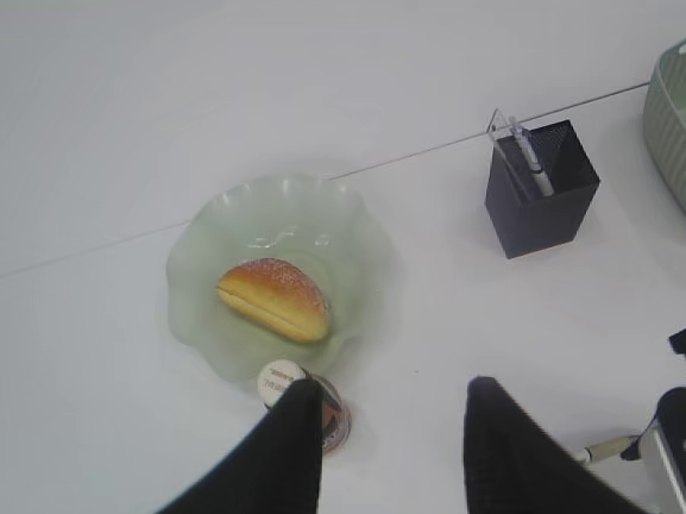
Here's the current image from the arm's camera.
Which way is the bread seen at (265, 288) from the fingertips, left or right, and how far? Left 111 mm
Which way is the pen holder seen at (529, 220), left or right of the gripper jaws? Right
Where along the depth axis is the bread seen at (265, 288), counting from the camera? 534 mm
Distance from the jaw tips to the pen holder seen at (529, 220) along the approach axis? 409 mm
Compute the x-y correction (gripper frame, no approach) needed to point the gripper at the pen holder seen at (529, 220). Right 129 mm and down 79 mm
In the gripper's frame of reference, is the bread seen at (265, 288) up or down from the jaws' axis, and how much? Down 138 mm
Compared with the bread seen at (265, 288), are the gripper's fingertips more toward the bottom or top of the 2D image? Bottom
